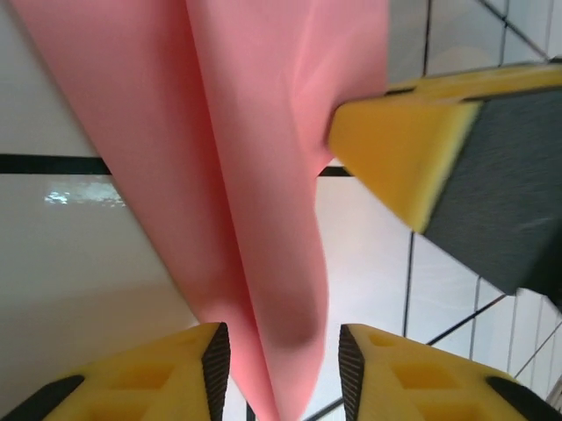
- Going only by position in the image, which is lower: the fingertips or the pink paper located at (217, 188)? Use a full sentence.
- In the image, the fingertips appear lower than the pink paper located at (217, 188).
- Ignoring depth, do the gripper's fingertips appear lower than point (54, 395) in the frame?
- No.
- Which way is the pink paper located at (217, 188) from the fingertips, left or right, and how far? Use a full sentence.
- The lateral move that lines the hand up with the pink paper located at (217, 188) is 0.019 meters left.
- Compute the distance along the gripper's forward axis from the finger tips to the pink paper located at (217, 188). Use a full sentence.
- Depth-wise, along the approach, the pink paper located at (217, 188) lies in front of the fingers by 0.022 meters.
